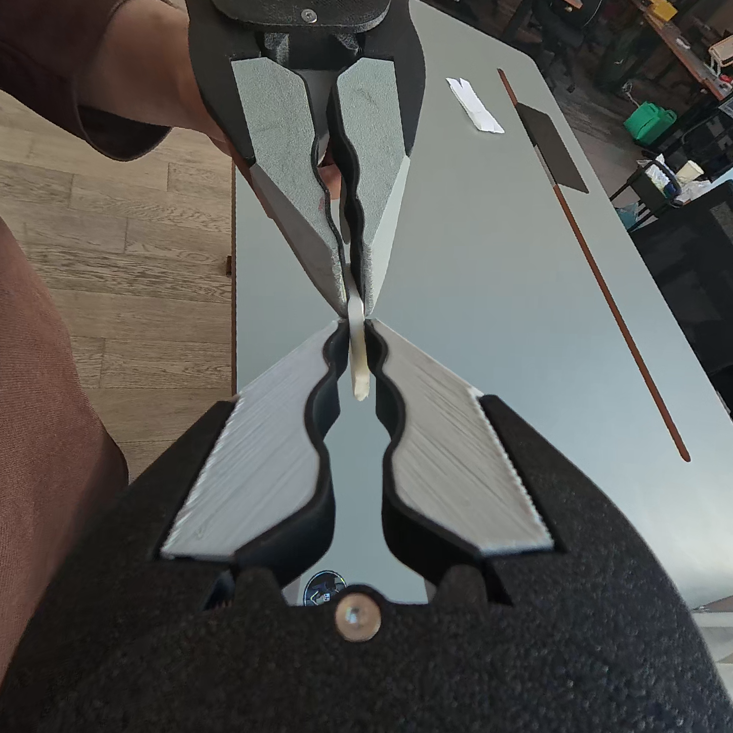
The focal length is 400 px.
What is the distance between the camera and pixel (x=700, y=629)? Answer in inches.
18.6 inches.
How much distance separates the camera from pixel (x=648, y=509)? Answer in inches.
18.7 inches.
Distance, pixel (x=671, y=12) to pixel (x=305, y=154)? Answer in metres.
6.470 metres.
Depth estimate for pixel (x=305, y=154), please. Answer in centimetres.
14.5 centimetres.
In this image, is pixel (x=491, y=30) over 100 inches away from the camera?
Yes.
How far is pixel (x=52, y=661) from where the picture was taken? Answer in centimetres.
5.0 centimetres.
